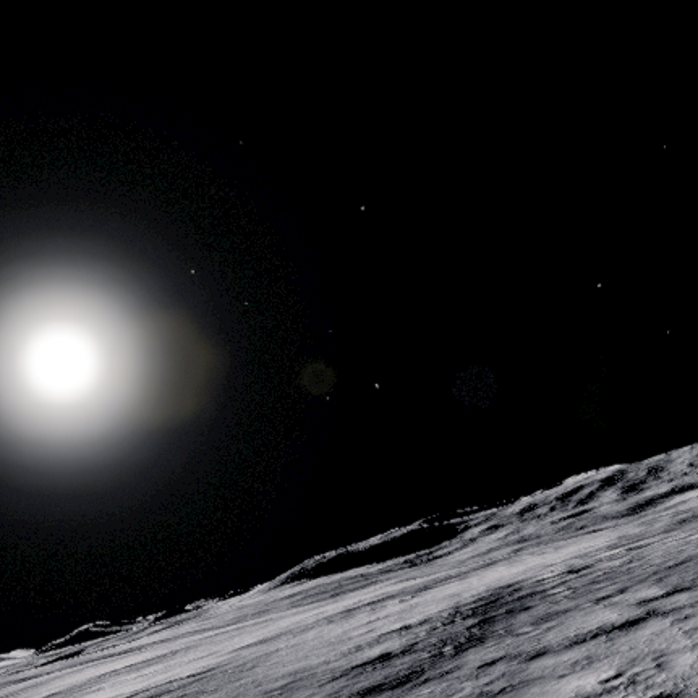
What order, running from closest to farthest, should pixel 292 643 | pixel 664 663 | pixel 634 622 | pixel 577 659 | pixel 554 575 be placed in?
pixel 664 663 → pixel 577 659 → pixel 634 622 → pixel 554 575 → pixel 292 643

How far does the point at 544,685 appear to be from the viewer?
8.57m

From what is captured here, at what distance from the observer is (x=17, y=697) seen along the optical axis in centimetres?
4323

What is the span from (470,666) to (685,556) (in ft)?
28.3

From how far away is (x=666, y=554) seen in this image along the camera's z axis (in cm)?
1622

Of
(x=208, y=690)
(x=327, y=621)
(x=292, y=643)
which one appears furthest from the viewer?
(x=327, y=621)

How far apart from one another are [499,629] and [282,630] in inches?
887

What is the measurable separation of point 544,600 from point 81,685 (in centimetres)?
3582

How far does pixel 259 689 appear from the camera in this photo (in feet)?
51.5

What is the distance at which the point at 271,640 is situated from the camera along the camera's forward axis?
2750 centimetres

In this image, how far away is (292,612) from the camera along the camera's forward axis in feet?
155

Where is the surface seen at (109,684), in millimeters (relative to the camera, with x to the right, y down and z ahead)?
(-14389, 20699, 31182)

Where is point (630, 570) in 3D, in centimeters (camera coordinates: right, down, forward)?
(900, 719, 1533)

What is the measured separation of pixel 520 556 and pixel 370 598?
1137cm

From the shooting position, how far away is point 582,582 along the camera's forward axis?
16025 millimetres

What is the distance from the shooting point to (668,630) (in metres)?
9.12

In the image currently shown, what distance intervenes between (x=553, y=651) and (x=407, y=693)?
3.27 m

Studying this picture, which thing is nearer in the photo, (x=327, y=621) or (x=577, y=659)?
(x=577, y=659)

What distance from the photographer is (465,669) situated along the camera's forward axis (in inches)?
432

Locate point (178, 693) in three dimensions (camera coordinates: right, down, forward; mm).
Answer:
(-6310, 13194, 19112)

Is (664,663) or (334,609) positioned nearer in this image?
(664,663)

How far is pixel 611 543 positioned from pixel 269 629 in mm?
24236

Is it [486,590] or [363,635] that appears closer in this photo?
[363,635]
